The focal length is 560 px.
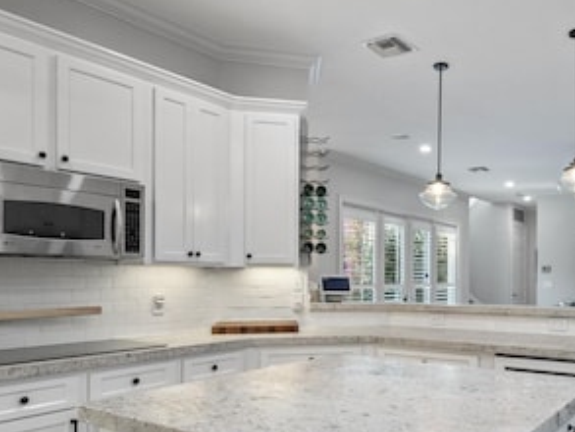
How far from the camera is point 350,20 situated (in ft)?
11.8

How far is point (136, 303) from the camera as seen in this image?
11.8ft

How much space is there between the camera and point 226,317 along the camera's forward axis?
400 cm

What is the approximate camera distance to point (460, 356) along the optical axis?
2.89m

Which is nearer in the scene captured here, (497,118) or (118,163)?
(118,163)

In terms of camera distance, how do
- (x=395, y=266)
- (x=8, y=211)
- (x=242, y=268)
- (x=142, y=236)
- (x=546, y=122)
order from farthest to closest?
(x=395, y=266), (x=546, y=122), (x=242, y=268), (x=142, y=236), (x=8, y=211)

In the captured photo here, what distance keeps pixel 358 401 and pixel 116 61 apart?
2.46m

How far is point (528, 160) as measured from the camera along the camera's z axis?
23.1 ft

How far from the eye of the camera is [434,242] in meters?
8.90

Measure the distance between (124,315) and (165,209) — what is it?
679 mm

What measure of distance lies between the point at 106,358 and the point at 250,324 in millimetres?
1103

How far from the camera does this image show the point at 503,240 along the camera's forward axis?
35.8 ft

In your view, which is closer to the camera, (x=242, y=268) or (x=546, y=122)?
(x=242, y=268)

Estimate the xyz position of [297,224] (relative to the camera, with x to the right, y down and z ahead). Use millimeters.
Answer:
(91, 70, 3902)

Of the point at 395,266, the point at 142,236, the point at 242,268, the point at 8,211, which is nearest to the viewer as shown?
the point at 8,211

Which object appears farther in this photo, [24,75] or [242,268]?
[242,268]

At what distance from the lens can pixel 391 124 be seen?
5825 mm

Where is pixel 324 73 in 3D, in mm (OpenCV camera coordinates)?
(323, -1073, 4513)

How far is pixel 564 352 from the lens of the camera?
2.44 metres

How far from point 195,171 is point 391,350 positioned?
5.24 ft

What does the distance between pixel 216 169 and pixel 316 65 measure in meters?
1.14

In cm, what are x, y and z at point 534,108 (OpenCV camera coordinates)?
(229, -99, 502)

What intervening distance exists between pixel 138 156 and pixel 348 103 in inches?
94.4
